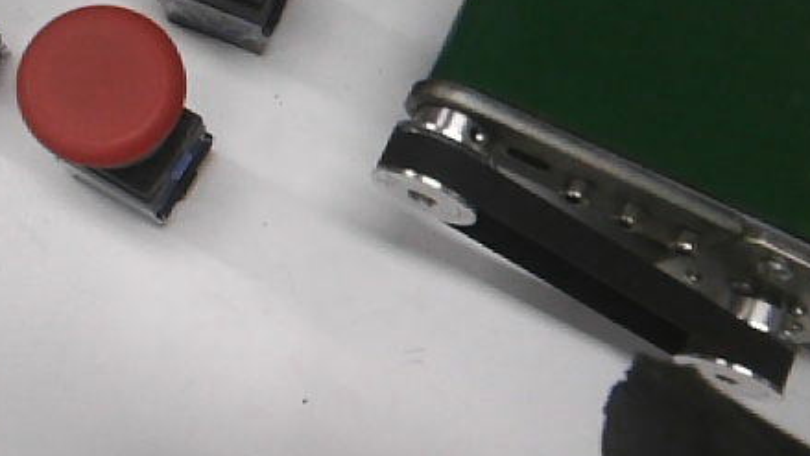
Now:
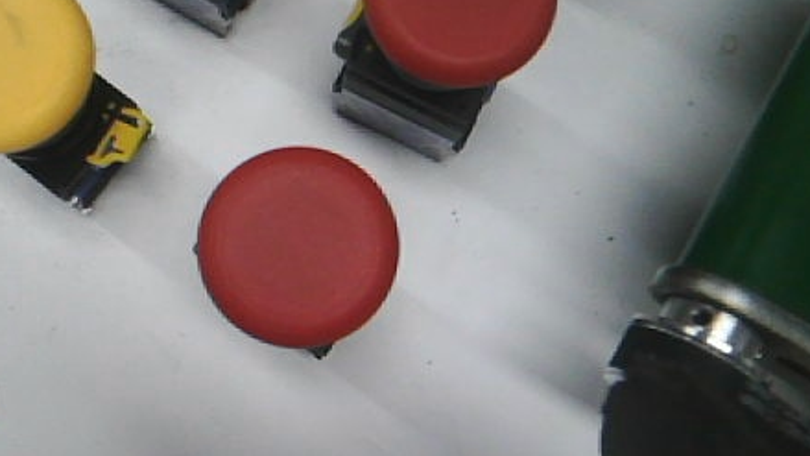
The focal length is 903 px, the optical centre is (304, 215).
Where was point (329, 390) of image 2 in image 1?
[180, 255]
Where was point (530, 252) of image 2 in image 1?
[345, 123]
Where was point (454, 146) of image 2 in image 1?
[263, 31]
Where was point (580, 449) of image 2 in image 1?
[397, 282]
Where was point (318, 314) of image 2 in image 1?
[118, 135]
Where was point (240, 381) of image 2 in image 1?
[101, 254]
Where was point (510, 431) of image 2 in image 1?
[338, 273]
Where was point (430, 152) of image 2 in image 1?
[251, 45]
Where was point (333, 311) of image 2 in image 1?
[131, 131]
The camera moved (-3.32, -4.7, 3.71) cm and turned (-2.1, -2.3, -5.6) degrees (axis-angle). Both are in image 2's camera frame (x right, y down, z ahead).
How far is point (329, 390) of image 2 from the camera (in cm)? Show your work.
In image 1: (180, 255)
Lens distortion: small
Corrected for the turn = (180, 255) rotated by (2.1, 2.3, 5.6) degrees = (215, 211)
Shift in y = 211 - 390 = -179 px
Pixels from centre = 211 - 215 = -4 px
Depth = (focal length · move down - pixels from centre · move ahead) / shift = (903 · (-4.7) - (-4) · 3.71) / (-179) = (-4244.1 - (-14.84)) / (-179) = -4229.26 / (-179) = 23.6 cm
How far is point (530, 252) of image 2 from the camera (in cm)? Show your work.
In image 1: (345, 123)
Lens distortion: small
Corrected for the turn = (345, 123) rotated by (2.1, 2.3, 5.6) degrees = (392, 95)
Shift in y = 95 - 252 = -157 px
Pixels from centre = 95 - 215 = -120 px
Depth = (focal length · move down - pixels from centre · move ahead) / shift = (903 · (-4.7) - (-120) · 3.71) / (-157) = (-4244.1 - (-445.2)) / (-157) = -3798.9 / (-157) = 24.2 cm
